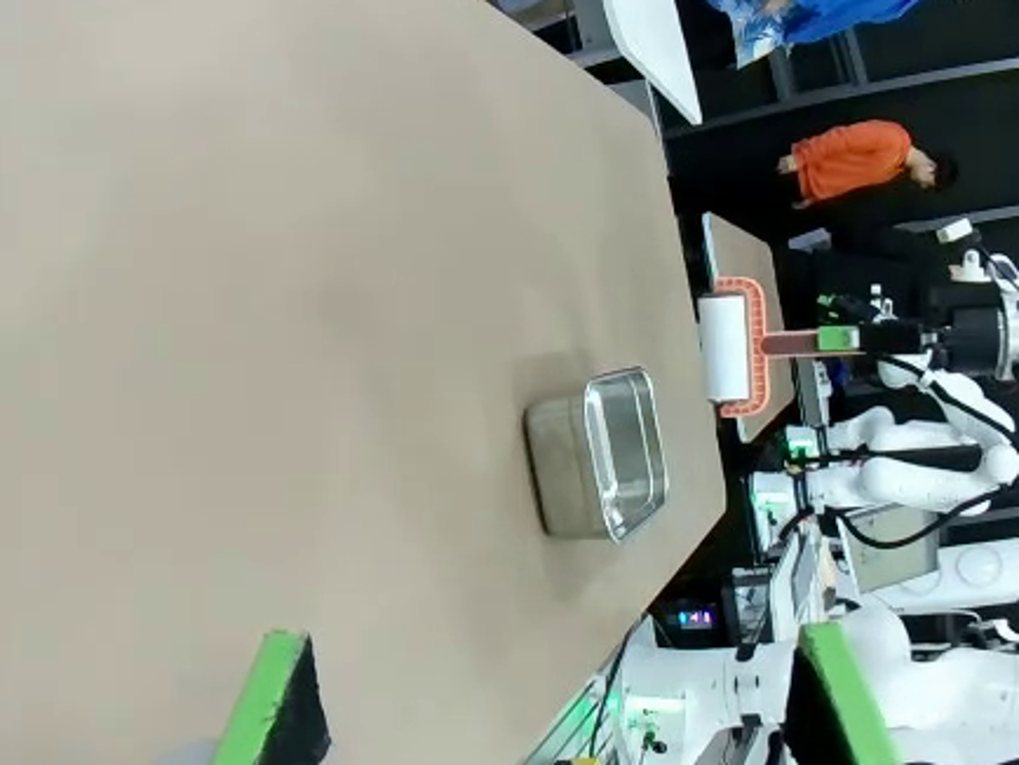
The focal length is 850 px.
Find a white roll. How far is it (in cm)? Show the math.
Pixel: (721, 315)
Endpoints: (721, 294), (729, 399)
Size in the image = √((729 − 721)² + (399 − 294)²) = 105 px
Real size ≈ 10.1 cm
Distance = focal length × real size / size in the image = 850 × 10.1 / 105 = 81.8 cm
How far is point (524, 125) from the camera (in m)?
0.735
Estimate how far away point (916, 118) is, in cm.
334.0
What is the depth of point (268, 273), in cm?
40.0
